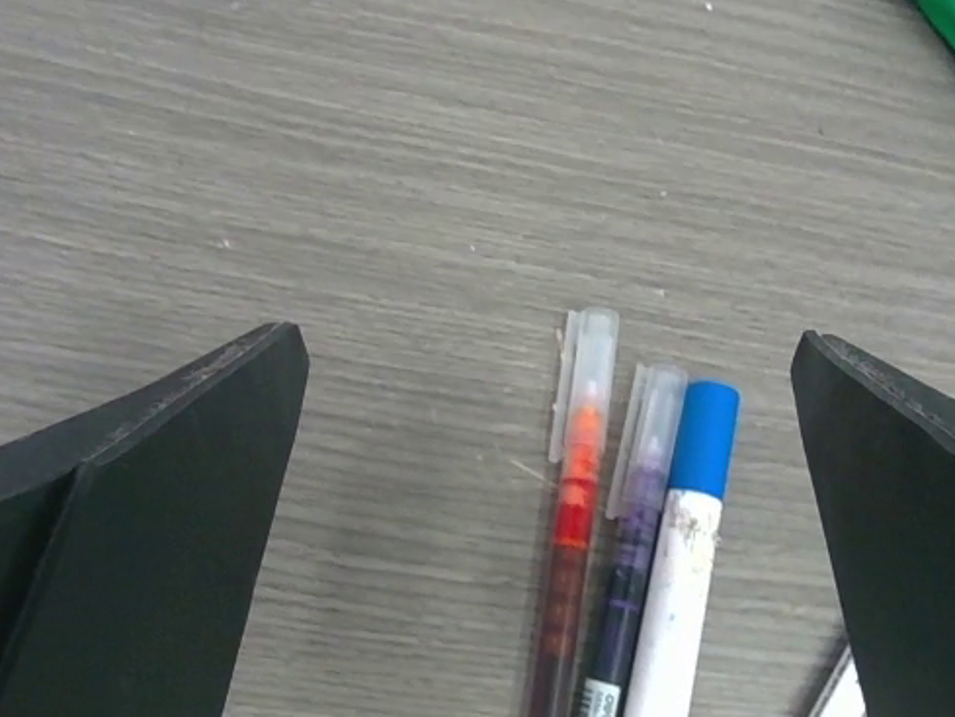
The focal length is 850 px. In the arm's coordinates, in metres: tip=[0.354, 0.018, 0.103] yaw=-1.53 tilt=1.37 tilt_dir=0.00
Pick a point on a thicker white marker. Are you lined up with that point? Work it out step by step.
Thicker white marker: at (688, 540)
Spot straight below the gripper: (491, 474)
Offset right in the image ≈ 0.049 m
Offset up in the image ≈ -0.018 m
Image right, in the arm's axes = (cos(yaw), sin(yaw)) = (cos(-1.53), sin(-1.53)) = (0.041, -0.999)
Image up, in the arm's axes = (-sin(yaw), cos(yaw)) = (0.999, 0.041)
Move = offset right × image right + offset up × image up = 0.049 × (0.041, -0.999) + (-0.018) × (0.999, 0.041) = (-0.016, -0.050) m
Target = tip + move = (0.354, 0.018) + (-0.016, -0.050) = (0.338, -0.032) m
Length of the move = √((-0.016)² + (-0.050)²) = 0.052 m
Lined up (within 0.02 m)? 0.052 ≥ 0.02, so no
